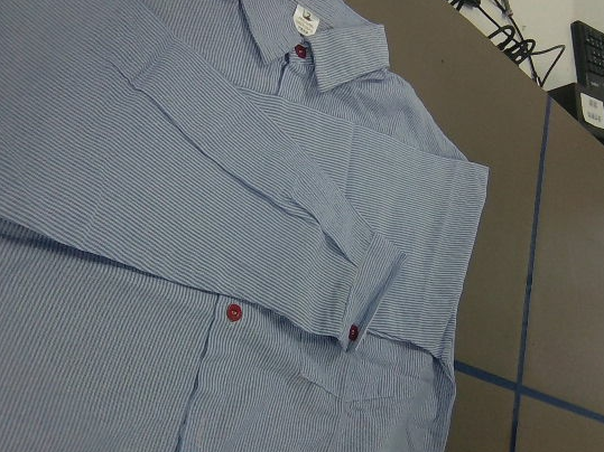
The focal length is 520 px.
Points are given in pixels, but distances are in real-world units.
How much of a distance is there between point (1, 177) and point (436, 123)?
0.44m

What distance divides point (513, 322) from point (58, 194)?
0.52 m

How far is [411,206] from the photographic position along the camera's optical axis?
53.0 cm

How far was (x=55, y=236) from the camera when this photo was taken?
1.038 ft

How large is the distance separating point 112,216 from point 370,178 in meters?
0.25

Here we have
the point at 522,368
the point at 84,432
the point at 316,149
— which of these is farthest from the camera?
the point at 522,368

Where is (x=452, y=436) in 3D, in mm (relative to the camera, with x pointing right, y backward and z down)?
(151, -531, 213)

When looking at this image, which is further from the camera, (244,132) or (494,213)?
(494,213)

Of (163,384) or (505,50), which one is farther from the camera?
(505,50)

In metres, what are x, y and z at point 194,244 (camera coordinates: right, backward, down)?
(-0.079, -0.379, 0.014)

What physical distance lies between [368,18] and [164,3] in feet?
0.74

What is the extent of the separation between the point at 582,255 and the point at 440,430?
37.8 cm

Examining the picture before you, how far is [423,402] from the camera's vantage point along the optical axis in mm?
506

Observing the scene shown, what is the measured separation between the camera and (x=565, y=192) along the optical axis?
735mm

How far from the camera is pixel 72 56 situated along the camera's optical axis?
0.34 metres

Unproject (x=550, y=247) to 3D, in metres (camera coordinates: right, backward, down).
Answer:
(0.324, -0.694, 0.029)

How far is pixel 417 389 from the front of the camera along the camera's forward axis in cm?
50.3

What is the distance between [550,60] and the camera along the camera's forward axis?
978 millimetres

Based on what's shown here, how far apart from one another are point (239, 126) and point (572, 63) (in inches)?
34.32

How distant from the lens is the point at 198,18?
40.9 centimetres

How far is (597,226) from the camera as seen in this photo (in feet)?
2.57

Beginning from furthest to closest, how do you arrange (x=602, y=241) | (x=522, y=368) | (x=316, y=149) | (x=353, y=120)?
(x=602, y=241), (x=522, y=368), (x=353, y=120), (x=316, y=149)

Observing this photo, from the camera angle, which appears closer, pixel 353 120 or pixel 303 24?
pixel 303 24
